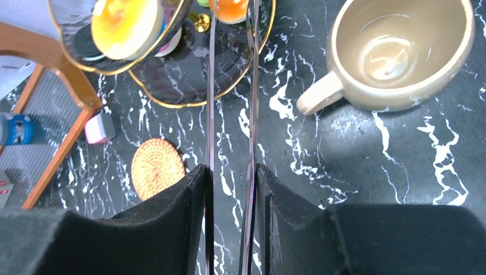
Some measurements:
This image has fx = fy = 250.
Prompt: distance from fingertips to the beige mug at (400, 40) (inches)?
Response: 8.1 inches

Prompt: How far across, left or right, is the woven coaster at (157, 164) from the jaws (inches)?
Response: 4.7 inches left

Prompt: how far in front of the tool tip is the woven coaster at (157, 164), along the approach
(in inches)
Response: 5.2 inches

